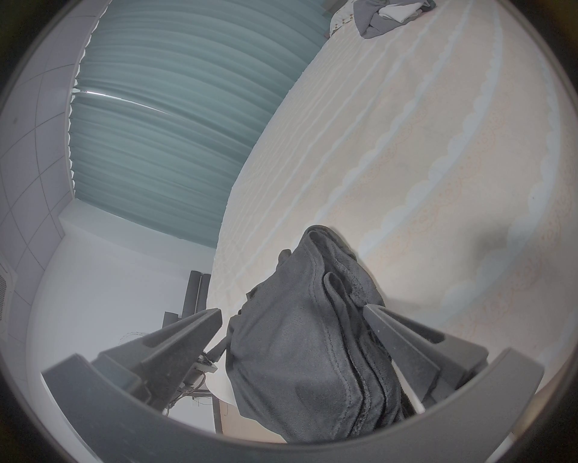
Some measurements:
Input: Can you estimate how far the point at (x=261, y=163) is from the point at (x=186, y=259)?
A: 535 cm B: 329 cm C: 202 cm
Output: C
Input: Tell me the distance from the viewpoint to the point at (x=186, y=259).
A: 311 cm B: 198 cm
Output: B
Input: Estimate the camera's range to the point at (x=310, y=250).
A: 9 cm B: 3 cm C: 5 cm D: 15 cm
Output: D
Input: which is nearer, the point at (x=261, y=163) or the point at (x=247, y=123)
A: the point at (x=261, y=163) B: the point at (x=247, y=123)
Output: A
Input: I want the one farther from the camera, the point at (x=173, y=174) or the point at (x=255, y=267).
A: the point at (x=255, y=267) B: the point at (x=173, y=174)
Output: B
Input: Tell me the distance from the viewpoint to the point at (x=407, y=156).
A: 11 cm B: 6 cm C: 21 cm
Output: A
